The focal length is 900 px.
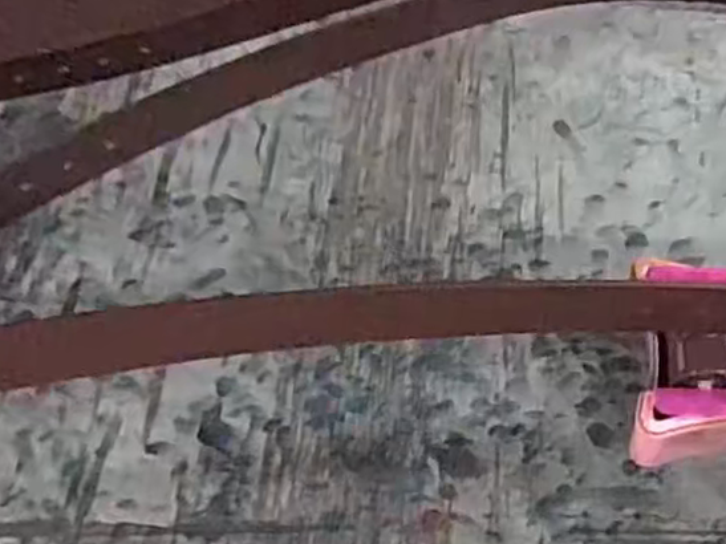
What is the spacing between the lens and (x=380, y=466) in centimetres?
45.1

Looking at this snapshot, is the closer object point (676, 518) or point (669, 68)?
point (676, 518)

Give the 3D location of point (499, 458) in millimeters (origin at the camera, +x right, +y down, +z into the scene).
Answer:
(68, 93, 442)

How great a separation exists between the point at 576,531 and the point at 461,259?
0.170 m

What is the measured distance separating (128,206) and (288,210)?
0.304ft

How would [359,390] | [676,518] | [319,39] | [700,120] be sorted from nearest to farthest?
[676,518]
[359,390]
[700,120]
[319,39]

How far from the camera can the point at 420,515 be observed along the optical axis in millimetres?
432

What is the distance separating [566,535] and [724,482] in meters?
0.083

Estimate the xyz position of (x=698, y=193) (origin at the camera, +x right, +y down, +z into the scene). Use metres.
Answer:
(0.199, -0.048, 0.512)

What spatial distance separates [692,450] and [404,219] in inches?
8.61

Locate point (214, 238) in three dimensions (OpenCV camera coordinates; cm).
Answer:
(-7.9, -1.8, 55.3)

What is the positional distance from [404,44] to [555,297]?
26.0 cm

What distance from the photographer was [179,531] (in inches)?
17.83

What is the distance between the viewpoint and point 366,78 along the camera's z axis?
2.007 feet

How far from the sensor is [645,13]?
23.72 inches

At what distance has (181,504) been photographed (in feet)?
1.513

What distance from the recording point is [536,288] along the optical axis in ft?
1.418

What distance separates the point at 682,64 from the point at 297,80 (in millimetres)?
252

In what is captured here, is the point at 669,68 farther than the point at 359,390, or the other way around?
the point at 669,68

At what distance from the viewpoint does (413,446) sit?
0.454 meters

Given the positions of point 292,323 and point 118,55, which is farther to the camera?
point 118,55

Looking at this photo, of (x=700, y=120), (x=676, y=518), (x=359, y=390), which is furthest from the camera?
(x=700, y=120)

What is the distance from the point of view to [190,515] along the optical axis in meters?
0.457
